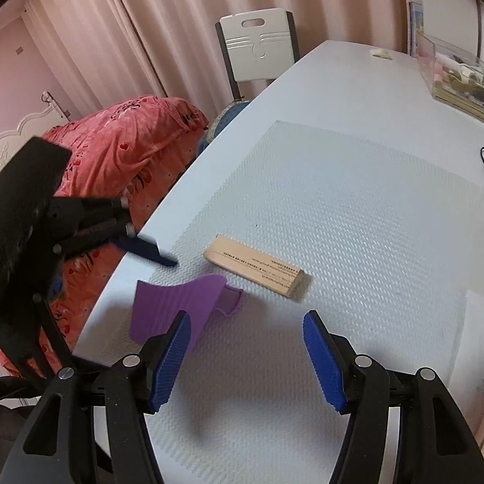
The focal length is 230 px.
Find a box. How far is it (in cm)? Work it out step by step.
Position in the image: (257, 271)
Opposite edges: (249, 280), (262, 251)
Apparent span = sqrt((262 - 249)^2 + (280 - 251)^2) = 32 px
True span: about 2.8 cm
Depth = focal length * true span / apparent span = 230 * 2.8 / 32 = 20.1 cm
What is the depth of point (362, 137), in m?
0.27
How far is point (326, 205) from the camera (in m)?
0.23
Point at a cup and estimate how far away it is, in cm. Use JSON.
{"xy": [180, 303], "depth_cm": 17.3}
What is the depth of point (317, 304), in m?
0.19
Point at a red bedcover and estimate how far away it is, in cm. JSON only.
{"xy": [124, 144], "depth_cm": 92.2}
